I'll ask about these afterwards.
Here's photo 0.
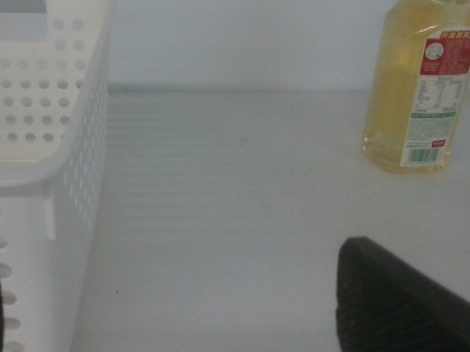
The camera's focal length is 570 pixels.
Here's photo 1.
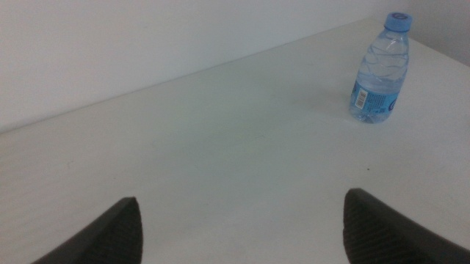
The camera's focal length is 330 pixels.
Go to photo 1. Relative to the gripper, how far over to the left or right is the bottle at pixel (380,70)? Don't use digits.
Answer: Right: eight inches
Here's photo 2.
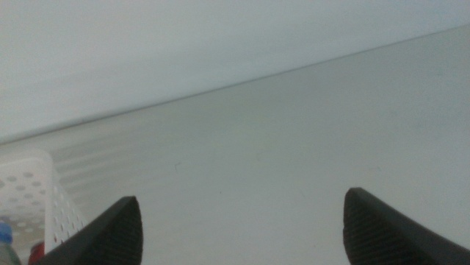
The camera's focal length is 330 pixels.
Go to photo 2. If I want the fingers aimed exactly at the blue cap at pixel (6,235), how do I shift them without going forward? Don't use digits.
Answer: Left: nine inches / down: six inches
